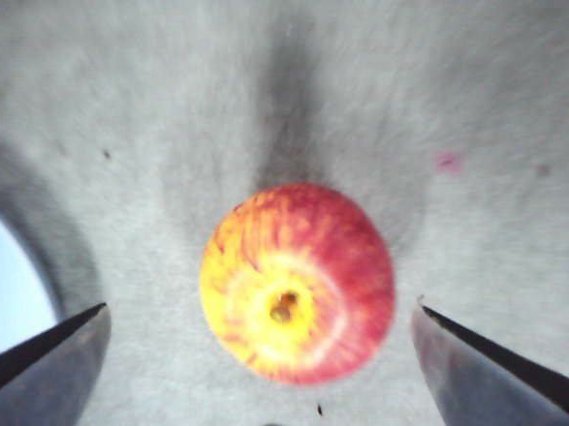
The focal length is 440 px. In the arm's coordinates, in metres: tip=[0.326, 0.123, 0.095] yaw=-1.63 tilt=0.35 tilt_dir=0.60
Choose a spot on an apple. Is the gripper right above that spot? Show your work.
Apple: pixel (299, 283)
Where the gripper would land: (277, 300)
Offset right in the picture ≈ 0.008 m
Offset up in the picture ≈ 0.007 m
Picture right, in the arm's axes = (cos(yaw), sin(yaw)) = (cos(-1.63), sin(-1.63)) = (-0.059, -0.998)
Picture up, in the arm's axes = (-sin(yaw), cos(yaw)) = (0.998, -0.059)
Move = offset right * picture right + offset up * picture up = 0.008 * (-0.059, -0.998) + 0.007 * (0.998, -0.059) = (0.007, -0.008) m
Goal = tip + move = (0.326, 0.123) + (0.007, -0.008) = (0.333, 0.115) m
Distance to move = sqrt(0.007^2 + (-0.008)^2) = 0.011 m
Lined up (within 0.02 m)? 0.011 < 0.02, so yes
